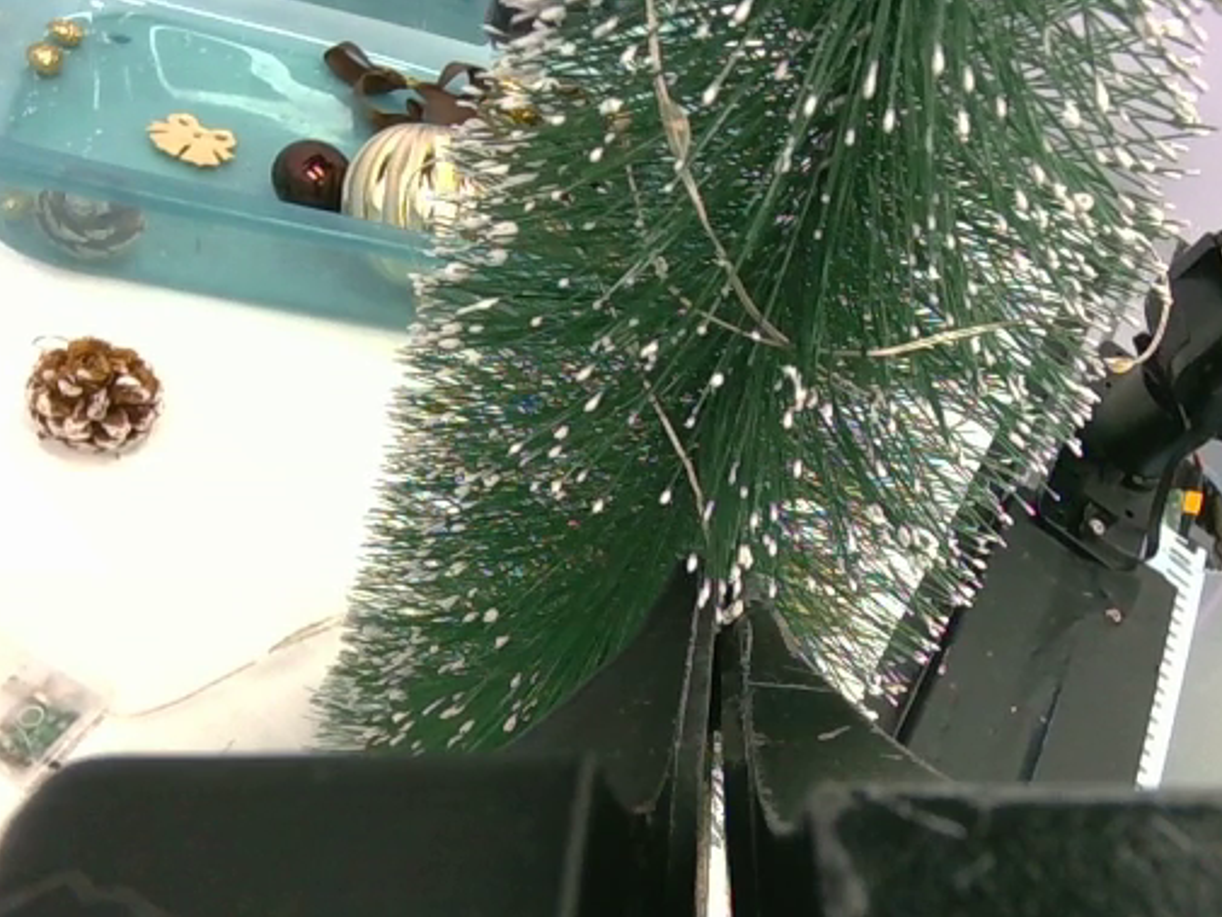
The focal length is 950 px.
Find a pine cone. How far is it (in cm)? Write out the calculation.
Location: (93, 393)
Opposite edges: (76, 448), (111, 345)
Span in pixels = sqrt((111 - 76)^2 + (448 - 345)^2) = 109 px
True span: about 4.0 cm
Distance from the camera = focal length * true span / span in pixels = 950 * 4.0 / 109 = 34.9 cm
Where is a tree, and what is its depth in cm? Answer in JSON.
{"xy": [819, 163], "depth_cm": 11.6}
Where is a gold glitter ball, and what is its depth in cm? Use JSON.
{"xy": [44, 54], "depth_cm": 44.2}
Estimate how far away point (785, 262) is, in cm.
12.2
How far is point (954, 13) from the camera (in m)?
0.11
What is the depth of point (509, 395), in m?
0.15
